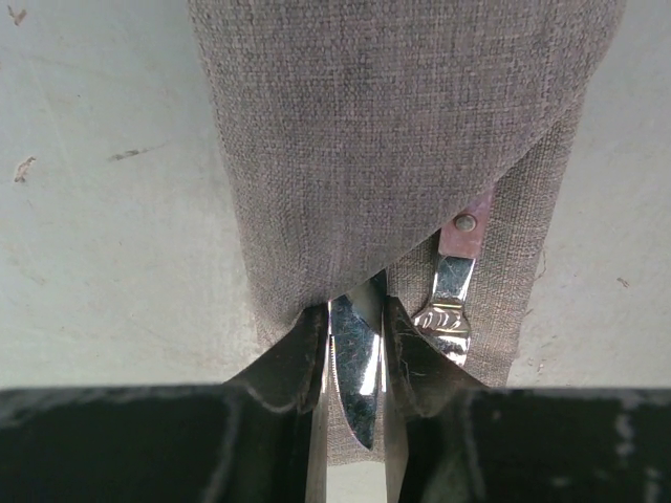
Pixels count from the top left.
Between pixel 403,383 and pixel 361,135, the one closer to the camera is pixel 403,383.
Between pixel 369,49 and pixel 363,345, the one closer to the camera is pixel 369,49.
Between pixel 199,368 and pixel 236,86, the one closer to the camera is pixel 236,86.
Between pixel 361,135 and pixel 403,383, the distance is 2.2 in.
